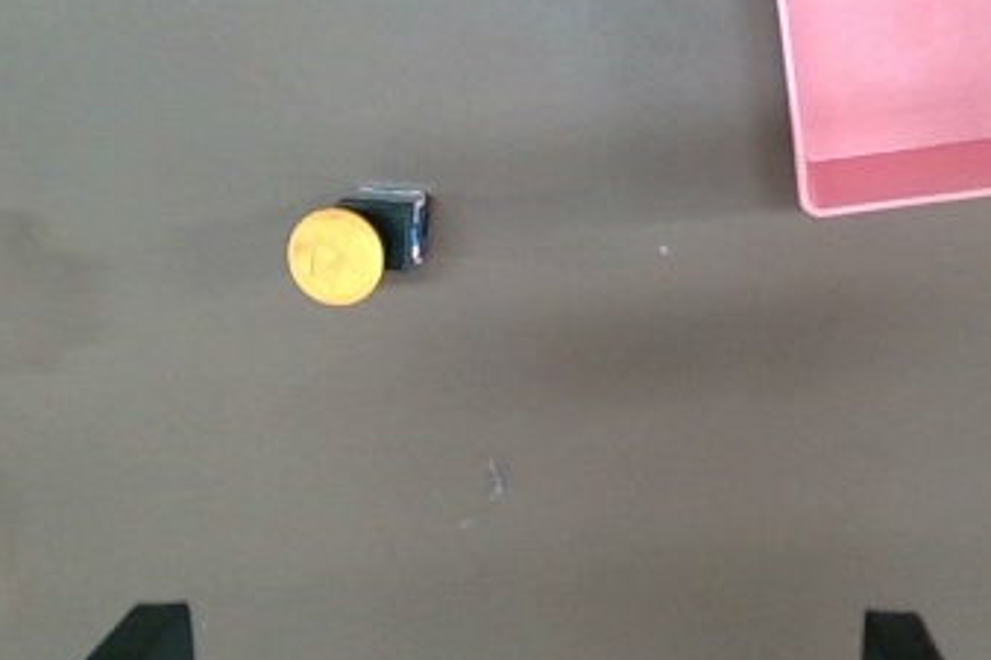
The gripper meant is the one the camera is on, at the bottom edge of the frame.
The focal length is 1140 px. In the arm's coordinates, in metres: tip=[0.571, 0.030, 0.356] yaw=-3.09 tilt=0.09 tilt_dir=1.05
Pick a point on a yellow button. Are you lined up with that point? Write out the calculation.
Yellow button: at (335, 253)
Where the gripper would land: (620, 208)
Error right in the image ≈ -0.099 m
Error up in the image ≈ 0.004 m
Image right, in the arm's axes = (cos(yaw), sin(yaw)) = (cos(-3.09), sin(-3.09)) = (-0.999, -0.052)
Image up, in the arm's axes = (-sin(yaw), cos(yaw)) = (0.052, -0.999)
Move = error right · image right + error up · image up = -0.099 · (-0.999, -0.052) + 0.004 · (0.052, -0.999) = (0.099, 0.001) m
New position = tip + move = (0.571, 0.030) + (0.099, 0.001) = (0.670, 0.031) m
Distance to move = √(0.099² + 0.001²) = 0.099 m
Lined up (within 0.02 m)? 0.099 ≥ 0.02, so no
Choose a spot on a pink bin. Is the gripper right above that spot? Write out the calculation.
Pink bin: at (974, 54)
Where the gripper would land: (620, 208)
Error right in the image ≈ 0.157 m
Error up in the image ≈ 0.068 m
Image right, in the arm's axes = (cos(yaw), sin(yaw)) = (cos(-3.09), sin(-3.09)) = (-0.999, -0.052)
Image up, in the arm's axes = (-sin(yaw), cos(yaw)) = (0.052, -0.999)
Move = error right · image right + error up · image up = 0.157 · (-0.999, -0.052) + 0.068 · (0.052, -0.999) = (-0.153, -0.076) m
New position = tip + move = (0.571, 0.030) + (-0.153, -0.076) = (0.418, -0.046) m
Distance to move = √((-0.153)² + (-0.076)²) = 0.171 m
Lined up (within 0.02 m)? 0.171 ≥ 0.02, so no
